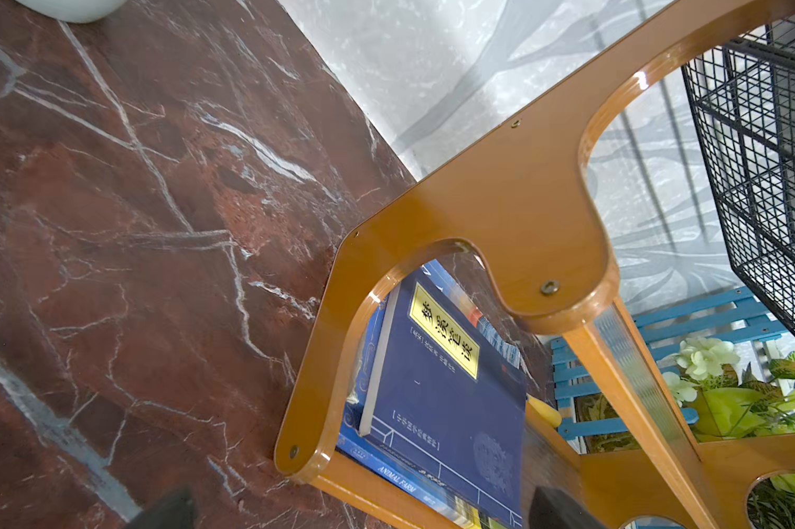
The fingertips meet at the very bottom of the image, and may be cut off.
Measured from the fingertips, the dark blue book at pixel 442,415 is 16.3cm away.
In the photo, the yellow label at pixel 428,314 is found to the right of the gripper.
Ignoring sideways offset, the yellow label at pixel 428,314 is ahead of the fingertips along the gripper's pointing direction by 17.5cm.
